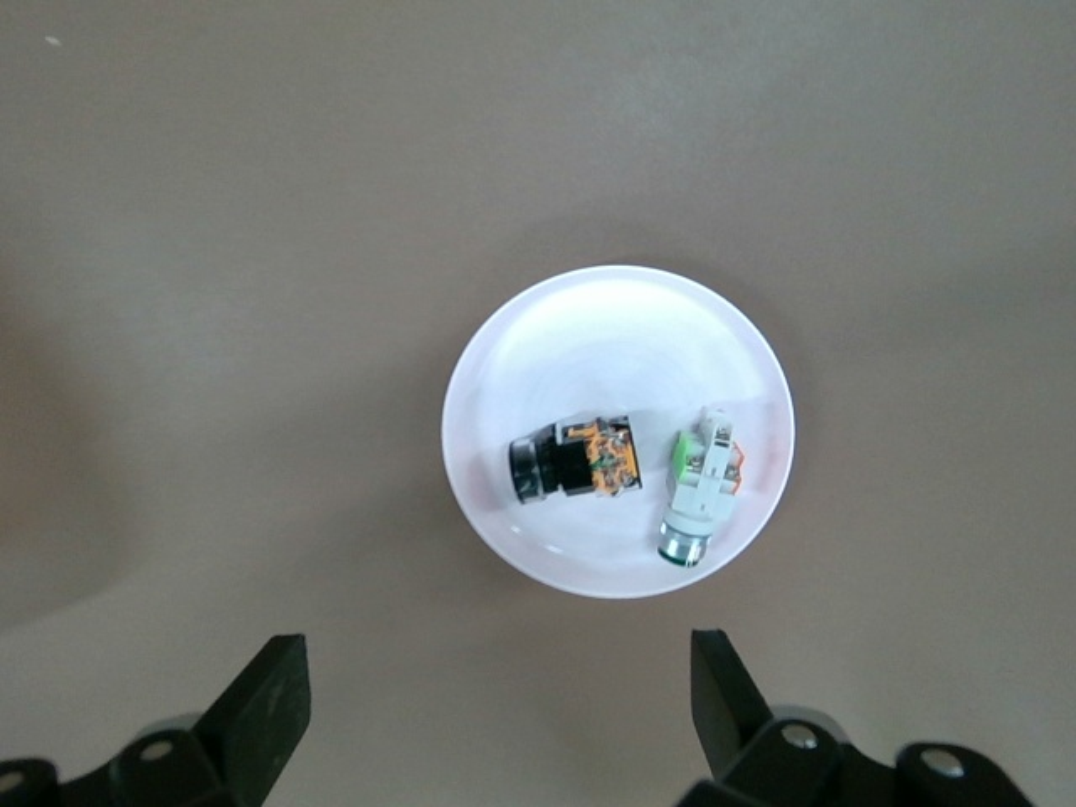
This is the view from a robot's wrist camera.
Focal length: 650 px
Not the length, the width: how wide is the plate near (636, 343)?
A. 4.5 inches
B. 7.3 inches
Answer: B.
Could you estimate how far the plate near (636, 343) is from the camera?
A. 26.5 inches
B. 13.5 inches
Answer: B.
